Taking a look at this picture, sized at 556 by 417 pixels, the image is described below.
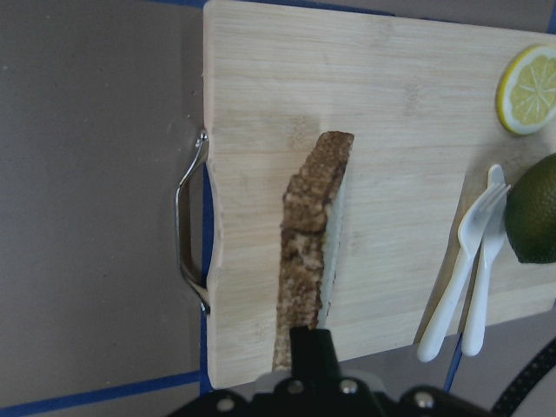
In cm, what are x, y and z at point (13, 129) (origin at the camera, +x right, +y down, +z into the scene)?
(-12.5, -3.7, 18.9)

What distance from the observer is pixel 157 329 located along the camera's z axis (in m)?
0.256

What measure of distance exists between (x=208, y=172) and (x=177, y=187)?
0.062 feet

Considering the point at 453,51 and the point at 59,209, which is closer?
the point at 59,209

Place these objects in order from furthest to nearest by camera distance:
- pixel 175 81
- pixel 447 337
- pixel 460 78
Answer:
pixel 447 337 → pixel 460 78 → pixel 175 81

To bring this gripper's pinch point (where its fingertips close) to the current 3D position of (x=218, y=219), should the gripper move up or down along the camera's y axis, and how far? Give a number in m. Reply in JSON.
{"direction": "up", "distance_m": 0.051}

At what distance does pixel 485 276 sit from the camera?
1.048ft

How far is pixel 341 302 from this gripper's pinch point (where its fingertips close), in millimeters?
130

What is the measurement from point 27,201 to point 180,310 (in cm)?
10.8

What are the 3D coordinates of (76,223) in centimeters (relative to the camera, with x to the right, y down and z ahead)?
(-10.8, 0.8, 21.5)

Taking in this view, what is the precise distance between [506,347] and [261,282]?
0.961ft

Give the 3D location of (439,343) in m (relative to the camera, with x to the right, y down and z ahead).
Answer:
(0.128, 0.108, 0.324)

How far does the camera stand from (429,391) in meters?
0.106

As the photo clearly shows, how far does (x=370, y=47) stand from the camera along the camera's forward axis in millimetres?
223

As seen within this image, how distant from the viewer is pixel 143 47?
0.195 meters

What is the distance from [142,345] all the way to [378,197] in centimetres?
17.8

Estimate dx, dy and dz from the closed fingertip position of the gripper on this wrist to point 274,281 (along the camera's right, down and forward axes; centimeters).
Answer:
(-1.5, -1.1, 9.8)

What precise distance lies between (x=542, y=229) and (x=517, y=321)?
0.167 meters

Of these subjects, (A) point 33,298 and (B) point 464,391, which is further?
(B) point 464,391

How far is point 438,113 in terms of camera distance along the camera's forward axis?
0.839 ft

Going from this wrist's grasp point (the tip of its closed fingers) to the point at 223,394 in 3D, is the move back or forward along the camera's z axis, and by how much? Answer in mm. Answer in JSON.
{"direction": "back", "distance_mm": 54}

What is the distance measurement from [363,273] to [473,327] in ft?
0.438

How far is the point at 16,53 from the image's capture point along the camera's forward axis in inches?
7.03

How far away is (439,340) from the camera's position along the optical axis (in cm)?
32.3

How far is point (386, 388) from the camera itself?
355 millimetres

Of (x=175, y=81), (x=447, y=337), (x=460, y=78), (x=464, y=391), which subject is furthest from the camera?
(x=464, y=391)
